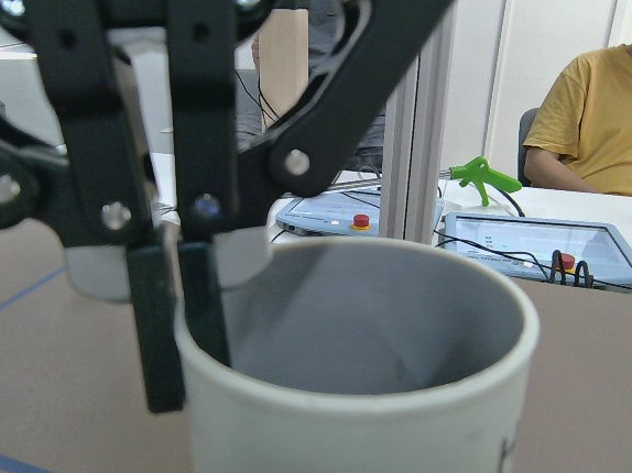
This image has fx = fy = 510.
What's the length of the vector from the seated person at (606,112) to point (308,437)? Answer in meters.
1.564 meters
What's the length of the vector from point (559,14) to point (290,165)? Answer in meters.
2.447 meters
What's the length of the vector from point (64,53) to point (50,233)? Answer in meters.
0.714 meters
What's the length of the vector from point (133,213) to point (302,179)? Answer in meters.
0.035 meters
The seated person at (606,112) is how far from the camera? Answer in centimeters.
138.7 centimeters
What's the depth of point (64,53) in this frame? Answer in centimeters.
8.9 centimeters
